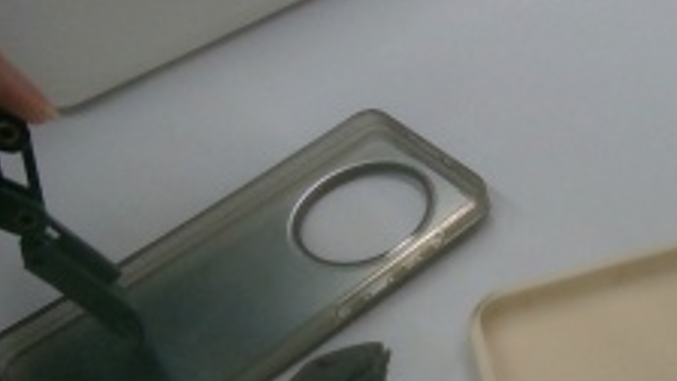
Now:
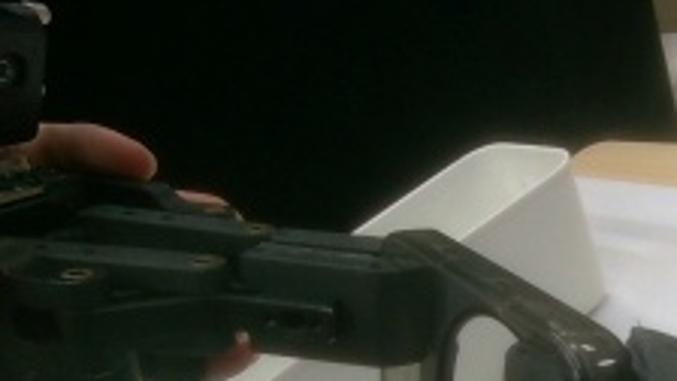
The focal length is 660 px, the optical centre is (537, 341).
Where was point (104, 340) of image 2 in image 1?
moved
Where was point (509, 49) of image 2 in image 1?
out of view
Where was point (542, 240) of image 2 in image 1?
out of view
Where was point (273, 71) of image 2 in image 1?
out of view
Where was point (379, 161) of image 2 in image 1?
out of view
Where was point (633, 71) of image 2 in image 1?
out of view
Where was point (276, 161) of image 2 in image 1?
out of view
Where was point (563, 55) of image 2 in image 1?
out of view
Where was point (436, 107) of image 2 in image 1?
out of view
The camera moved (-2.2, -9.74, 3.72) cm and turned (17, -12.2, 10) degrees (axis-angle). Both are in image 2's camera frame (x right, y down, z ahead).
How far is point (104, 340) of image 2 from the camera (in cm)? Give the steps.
Same point in image 1: it moved, so can't triangulate
Depth by eye ≈ 12.9 cm
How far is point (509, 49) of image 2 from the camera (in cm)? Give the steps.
Same point in image 1: out of view, so can't triangulate
Depth by eye ≈ 114.7 cm
